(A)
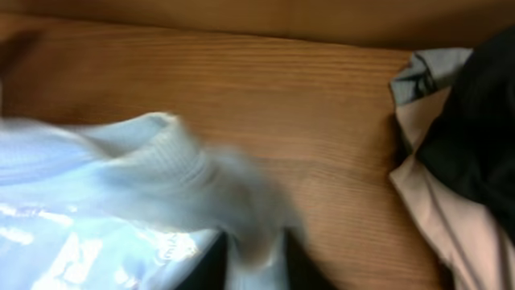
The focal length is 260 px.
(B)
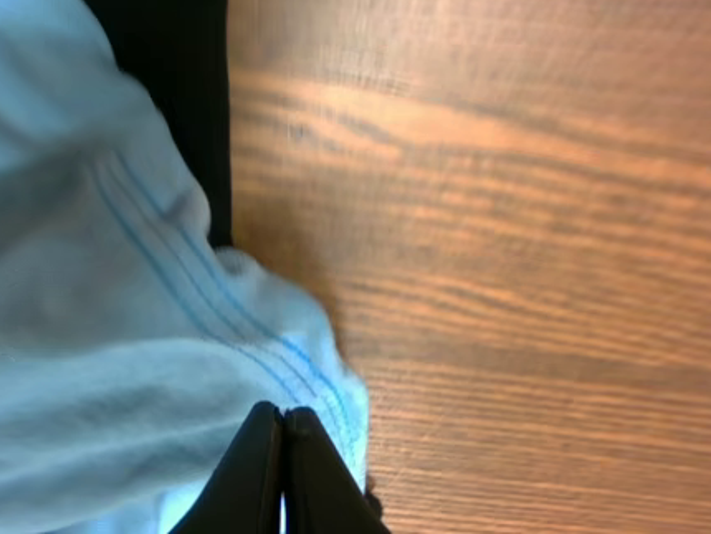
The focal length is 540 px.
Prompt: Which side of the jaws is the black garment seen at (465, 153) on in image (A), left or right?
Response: Right

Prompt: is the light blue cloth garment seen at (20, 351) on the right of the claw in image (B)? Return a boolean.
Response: False

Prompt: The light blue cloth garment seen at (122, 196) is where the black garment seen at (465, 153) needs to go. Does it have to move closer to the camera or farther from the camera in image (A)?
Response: Farther

